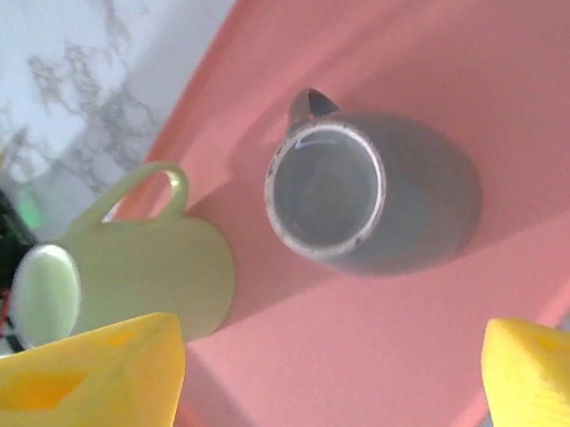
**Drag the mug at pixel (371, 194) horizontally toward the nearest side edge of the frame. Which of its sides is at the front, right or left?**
Right.

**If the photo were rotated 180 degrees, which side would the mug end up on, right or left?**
Left.

